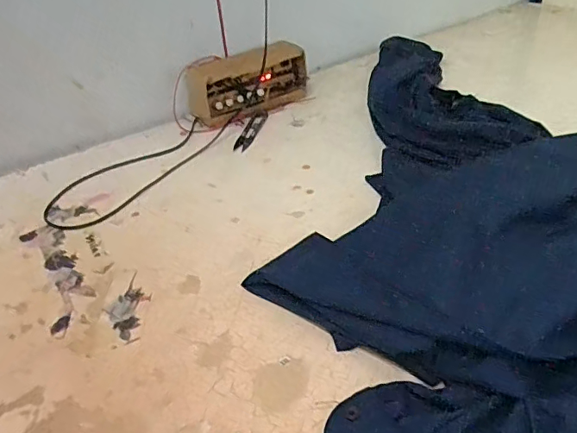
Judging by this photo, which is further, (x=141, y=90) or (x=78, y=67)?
(x=141, y=90)

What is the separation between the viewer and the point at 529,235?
1.359 ft

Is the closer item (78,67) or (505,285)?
(505,285)

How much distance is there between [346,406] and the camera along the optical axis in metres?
0.36

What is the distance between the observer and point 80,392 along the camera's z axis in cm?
39.9

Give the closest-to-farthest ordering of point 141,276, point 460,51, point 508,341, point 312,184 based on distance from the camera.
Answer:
point 508,341 < point 141,276 < point 312,184 < point 460,51

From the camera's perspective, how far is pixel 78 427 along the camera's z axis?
375 mm

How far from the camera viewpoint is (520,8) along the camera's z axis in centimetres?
109.1

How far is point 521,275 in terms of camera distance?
391 mm

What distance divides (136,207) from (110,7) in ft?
0.91

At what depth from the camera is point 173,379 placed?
40.5 cm

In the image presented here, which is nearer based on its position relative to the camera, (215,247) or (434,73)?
(215,247)

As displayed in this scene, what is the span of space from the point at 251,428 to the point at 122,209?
1.099 feet

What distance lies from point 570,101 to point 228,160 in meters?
0.50

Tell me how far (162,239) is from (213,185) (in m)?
0.10

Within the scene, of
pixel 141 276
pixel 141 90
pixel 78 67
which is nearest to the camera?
pixel 141 276

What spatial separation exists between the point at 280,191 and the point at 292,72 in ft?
0.89

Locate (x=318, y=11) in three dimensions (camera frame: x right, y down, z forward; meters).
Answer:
(0.052, -0.354, 0.865)

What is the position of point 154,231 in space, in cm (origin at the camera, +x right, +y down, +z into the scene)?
(-14.9, 1.7, 56.0)

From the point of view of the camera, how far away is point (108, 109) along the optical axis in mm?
737

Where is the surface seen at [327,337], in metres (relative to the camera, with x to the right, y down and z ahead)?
(0.032, 0.101, 0.417)

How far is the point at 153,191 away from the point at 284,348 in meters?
0.30

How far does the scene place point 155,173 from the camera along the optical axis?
0.65 m
